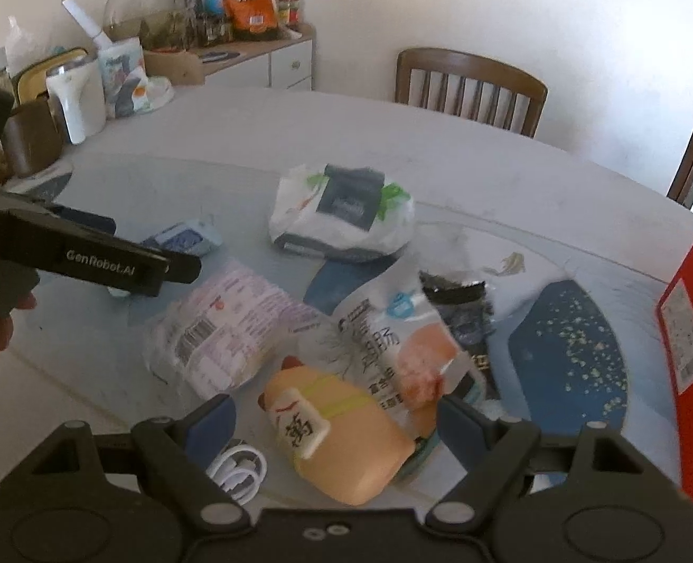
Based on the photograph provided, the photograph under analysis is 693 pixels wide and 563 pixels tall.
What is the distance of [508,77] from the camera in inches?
38.09

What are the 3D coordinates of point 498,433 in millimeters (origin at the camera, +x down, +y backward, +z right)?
(38, -89, 39)

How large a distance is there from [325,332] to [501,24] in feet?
3.742

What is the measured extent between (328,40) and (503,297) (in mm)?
1160

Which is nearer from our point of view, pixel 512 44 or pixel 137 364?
pixel 137 364

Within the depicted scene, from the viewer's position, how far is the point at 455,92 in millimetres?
1095

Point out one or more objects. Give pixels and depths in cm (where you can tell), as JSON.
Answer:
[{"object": "pink packet", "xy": [226, 339], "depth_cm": 19.0}, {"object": "black packet", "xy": [458, 307], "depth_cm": 21.6}, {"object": "blue speckled mat", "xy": [574, 349], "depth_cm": 24.8}, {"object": "white jug", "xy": [78, 101], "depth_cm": 43.6}, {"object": "white coiled cable", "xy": [236, 471]}, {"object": "blue packet", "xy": [184, 236], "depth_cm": 29.1}]

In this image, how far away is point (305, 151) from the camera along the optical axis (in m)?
0.442

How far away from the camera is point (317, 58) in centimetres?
116.2

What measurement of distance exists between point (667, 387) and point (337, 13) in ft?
4.157

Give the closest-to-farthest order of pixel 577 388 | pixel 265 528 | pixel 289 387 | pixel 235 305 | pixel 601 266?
pixel 265 528 < pixel 289 387 < pixel 235 305 < pixel 577 388 < pixel 601 266

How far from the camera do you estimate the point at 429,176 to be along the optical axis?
1.367 ft

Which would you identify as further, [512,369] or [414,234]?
[414,234]

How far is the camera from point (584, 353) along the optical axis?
0.247 m

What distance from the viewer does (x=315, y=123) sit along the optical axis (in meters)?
0.514

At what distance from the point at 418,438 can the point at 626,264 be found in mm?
315

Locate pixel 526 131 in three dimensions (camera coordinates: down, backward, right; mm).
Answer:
(-455, -1033, 537)

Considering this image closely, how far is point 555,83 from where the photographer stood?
96.8 centimetres
